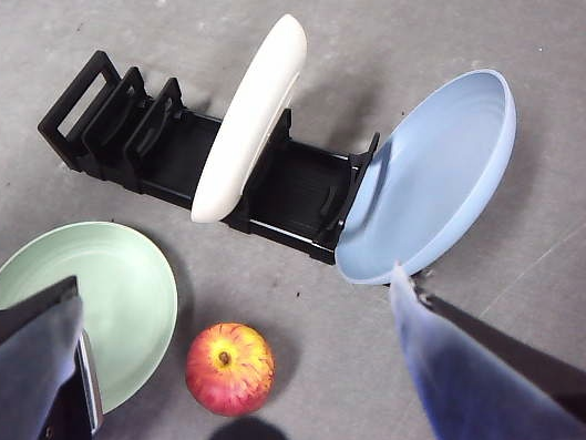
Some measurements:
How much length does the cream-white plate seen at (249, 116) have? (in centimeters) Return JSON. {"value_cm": 18.0}
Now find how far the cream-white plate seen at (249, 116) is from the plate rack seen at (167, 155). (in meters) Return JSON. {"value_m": 0.232}
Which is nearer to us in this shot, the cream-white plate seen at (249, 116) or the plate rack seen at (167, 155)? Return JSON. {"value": "cream-white plate"}
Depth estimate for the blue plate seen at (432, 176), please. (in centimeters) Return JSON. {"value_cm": 41.8}
